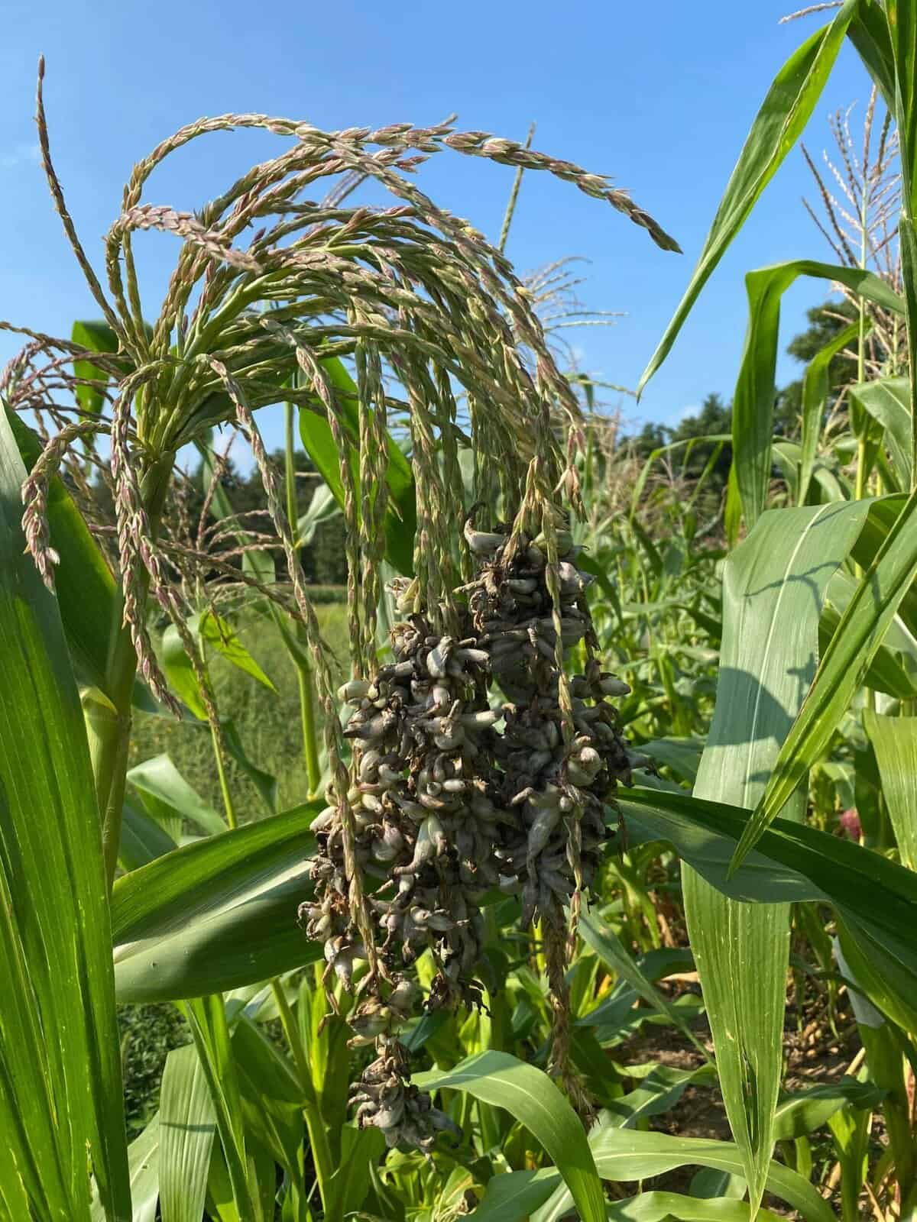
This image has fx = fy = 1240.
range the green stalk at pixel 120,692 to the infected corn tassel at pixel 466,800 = 20.9 cm
